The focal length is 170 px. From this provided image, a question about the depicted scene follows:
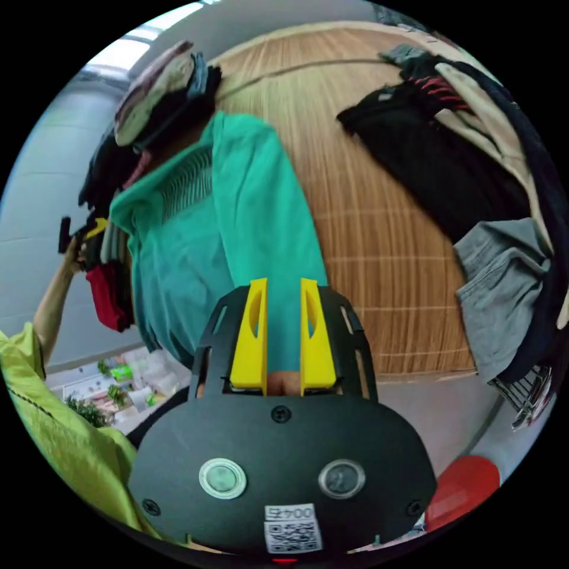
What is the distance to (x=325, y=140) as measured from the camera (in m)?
0.20

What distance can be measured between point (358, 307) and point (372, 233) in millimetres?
101

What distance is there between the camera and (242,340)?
0.07m

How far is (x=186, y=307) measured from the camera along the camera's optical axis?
316 mm

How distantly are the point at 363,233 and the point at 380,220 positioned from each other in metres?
0.03

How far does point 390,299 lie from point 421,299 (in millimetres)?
44

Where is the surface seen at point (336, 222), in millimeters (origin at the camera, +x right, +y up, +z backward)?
(68, 90, -209)

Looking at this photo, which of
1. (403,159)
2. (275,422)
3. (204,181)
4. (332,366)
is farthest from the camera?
(204,181)

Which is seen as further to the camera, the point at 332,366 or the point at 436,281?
the point at 436,281

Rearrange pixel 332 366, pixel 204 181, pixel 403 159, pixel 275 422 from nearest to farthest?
pixel 275 422 < pixel 332 366 < pixel 403 159 < pixel 204 181

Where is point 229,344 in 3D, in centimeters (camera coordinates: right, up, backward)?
(-2.7, -2.6, -7.3)

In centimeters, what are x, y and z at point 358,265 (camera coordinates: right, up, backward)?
(9.4, 3.1, -20.4)

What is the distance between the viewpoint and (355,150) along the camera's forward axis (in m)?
0.19

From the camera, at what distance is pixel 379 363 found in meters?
0.20

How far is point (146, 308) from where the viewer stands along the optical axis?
39.7 cm

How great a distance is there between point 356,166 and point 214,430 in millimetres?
295

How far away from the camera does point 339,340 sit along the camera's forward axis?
0.07m

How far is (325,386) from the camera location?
6.0cm

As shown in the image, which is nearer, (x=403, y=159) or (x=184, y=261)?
(x=403, y=159)

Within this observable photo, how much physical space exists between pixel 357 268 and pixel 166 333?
1.516 feet

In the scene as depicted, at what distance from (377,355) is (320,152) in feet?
1.04

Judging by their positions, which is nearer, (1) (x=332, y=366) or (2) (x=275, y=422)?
(2) (x=275, y=422)

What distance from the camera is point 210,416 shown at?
4.2 centimetres
